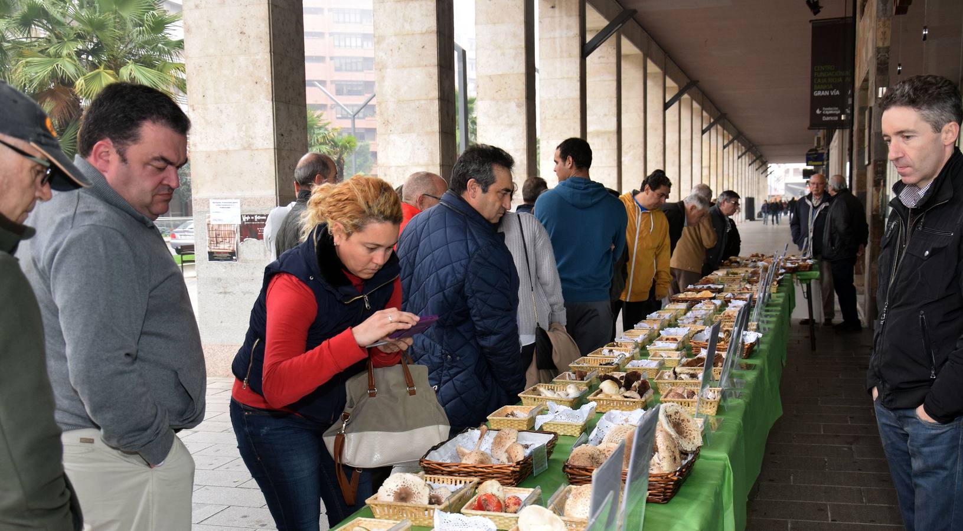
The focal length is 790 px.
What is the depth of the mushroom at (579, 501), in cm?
190.9
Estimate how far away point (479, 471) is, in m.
2.223
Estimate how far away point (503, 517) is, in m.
1.876
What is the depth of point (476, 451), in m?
2.264
